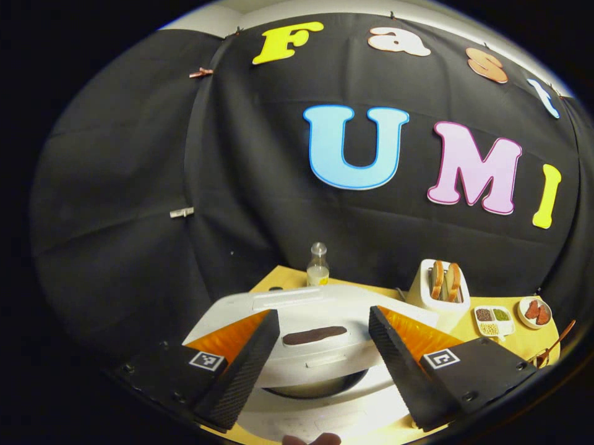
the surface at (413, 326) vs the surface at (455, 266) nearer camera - the surface at (413, 326)
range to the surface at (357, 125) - 52.2 cm
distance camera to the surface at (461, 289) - 29.7 cm
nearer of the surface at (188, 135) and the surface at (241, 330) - the surface at (241, 330)
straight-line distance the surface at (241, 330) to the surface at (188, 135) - 86.3 cm
